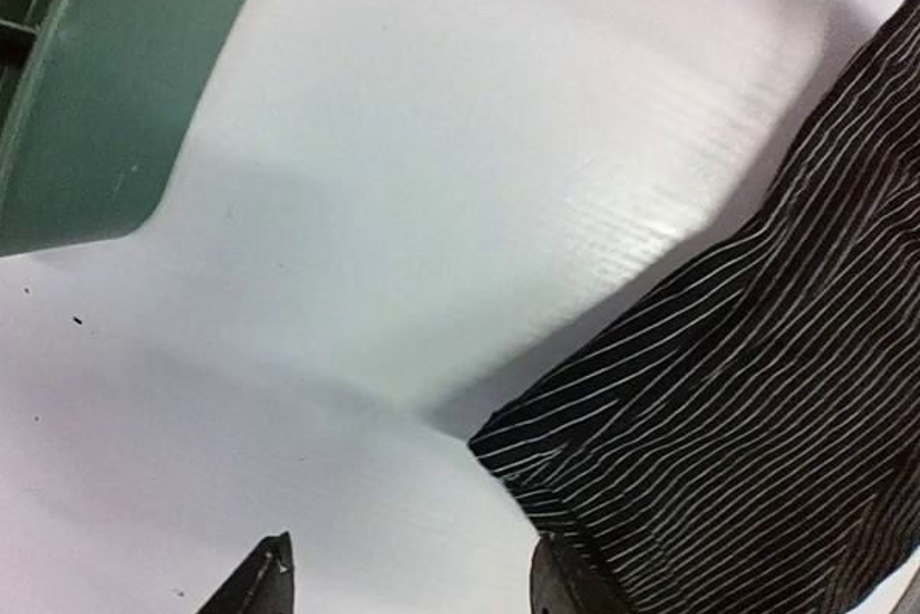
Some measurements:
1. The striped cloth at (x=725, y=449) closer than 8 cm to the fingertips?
No
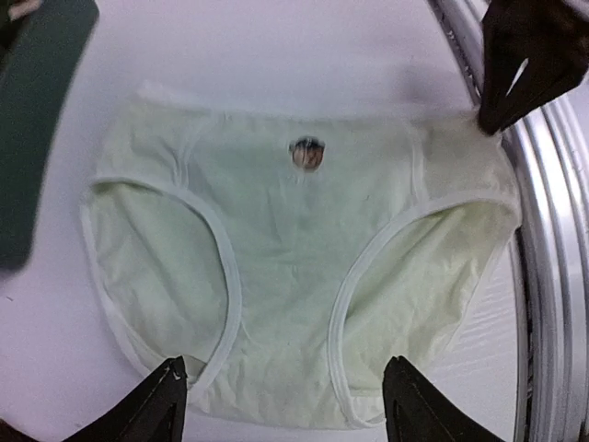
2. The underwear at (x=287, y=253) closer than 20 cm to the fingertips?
Yes
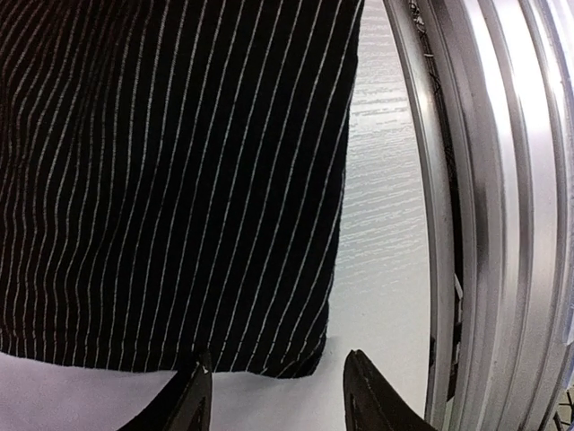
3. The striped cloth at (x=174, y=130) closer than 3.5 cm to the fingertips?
No
